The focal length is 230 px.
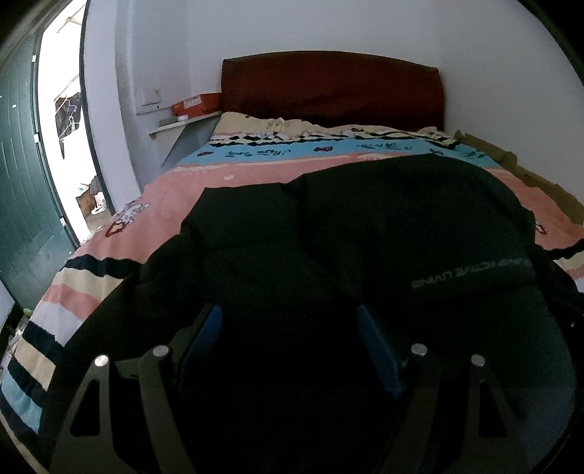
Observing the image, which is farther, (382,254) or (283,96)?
(283,96)

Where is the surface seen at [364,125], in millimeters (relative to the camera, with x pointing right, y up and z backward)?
(436, 690, -1109)

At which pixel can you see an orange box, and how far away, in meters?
[196,103], 1.001 meters

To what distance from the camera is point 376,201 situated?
0.488 ft

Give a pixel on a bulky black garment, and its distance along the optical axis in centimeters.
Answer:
(383, 225), 13.8 centimeters

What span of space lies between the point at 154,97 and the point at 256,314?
4.240 ft

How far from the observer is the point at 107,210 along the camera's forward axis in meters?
1.76

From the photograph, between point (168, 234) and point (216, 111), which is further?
point (216, 111)

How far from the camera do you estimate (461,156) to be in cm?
75.3

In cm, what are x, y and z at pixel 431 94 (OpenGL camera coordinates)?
(93.3, 98.7, -98.7)

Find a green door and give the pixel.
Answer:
[22,204]

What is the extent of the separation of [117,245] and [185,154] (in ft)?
3.28

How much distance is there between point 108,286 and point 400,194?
1.130 ft

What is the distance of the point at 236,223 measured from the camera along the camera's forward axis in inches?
7.02

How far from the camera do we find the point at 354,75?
3.270 feet

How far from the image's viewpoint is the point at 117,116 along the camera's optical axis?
26.25 inches

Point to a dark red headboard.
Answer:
(328, 88)

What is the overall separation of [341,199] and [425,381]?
0.443ft

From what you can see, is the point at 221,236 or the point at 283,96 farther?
the point at 283,96

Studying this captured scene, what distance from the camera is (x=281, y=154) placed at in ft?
2.58

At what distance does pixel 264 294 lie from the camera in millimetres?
135
